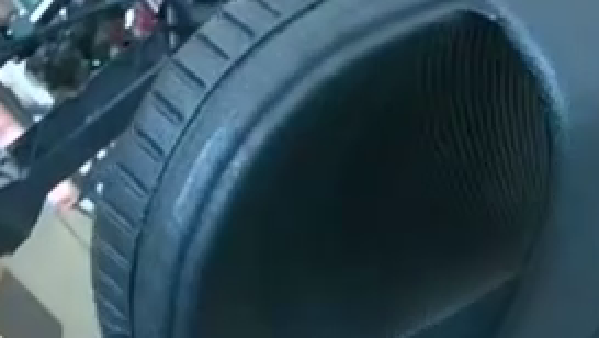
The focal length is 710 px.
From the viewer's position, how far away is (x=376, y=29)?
0.103m

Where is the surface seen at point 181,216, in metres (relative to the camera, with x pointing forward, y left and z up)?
(0.102, 0.017, -0.007)

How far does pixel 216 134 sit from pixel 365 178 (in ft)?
0.091

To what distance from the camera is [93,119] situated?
0.590m

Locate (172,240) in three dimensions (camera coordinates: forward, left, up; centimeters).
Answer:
(10.3, 1.9, -1.0)

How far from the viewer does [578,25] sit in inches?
4.33

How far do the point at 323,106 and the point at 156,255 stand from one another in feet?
0.107

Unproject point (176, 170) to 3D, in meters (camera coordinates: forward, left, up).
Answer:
(0.104, 0.018, 0.000)

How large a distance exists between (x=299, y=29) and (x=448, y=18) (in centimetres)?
2.1

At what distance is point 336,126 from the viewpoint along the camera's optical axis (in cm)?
10.7

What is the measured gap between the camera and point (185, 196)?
0.102 m

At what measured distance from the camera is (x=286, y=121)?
100 mm

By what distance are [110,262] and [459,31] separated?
2.45 inches

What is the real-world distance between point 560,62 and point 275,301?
5.4 cm

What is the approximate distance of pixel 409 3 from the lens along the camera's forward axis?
105 millimetres

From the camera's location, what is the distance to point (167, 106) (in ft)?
0.356

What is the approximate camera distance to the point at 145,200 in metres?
0.106
